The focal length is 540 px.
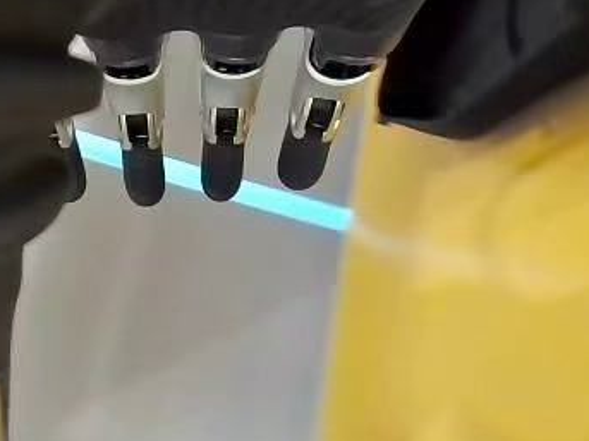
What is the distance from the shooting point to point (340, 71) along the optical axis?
13.1 centimetres

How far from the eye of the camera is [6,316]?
0.07m

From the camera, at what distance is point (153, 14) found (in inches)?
3.48

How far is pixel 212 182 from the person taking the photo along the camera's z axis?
0.19 metres
